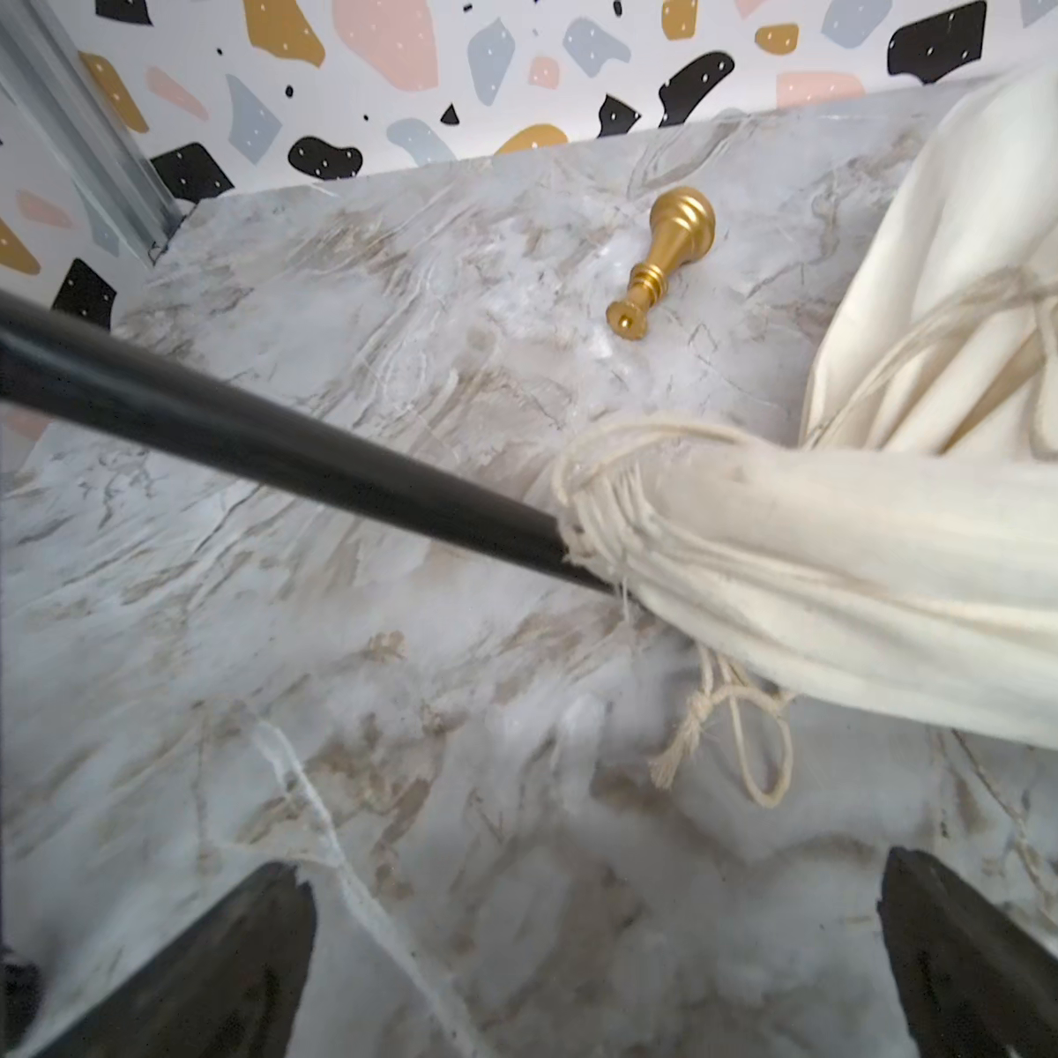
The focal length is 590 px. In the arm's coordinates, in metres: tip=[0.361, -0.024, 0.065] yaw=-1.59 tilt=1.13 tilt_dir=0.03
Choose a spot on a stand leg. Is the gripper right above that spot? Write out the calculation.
Stand leg: at (310, 458)
Going straight down, the gripper lands at: (622, 932)
Error right in the image: about -0.040 m
Error up in the image: about 0.049 m
Image right, in the arm's axes = (cos(yaw), sin(yaw)) = (cos(-1.59), sin(-1.59)) = (-0.019, -1.000)
Image up, in the arm's axes = (-sin(yaw), cos(yaw)) = (1.000, -0.019)
Move = error right * image right + error up * image up = -0.040 * (-0.019, -1.000) + 0.049 * (1.000, -0.019) = (0.050, 0.039) m
Goal = tip + move = (0.361, -0.024) + (0.050, 0.039) = (0.411, 0.015) m
Length of the move = sqrt(0.050^2 + 0.039^2) = 0.063 m
Lined up (within 0.02 m)? 0.063 >= 0.02, so no
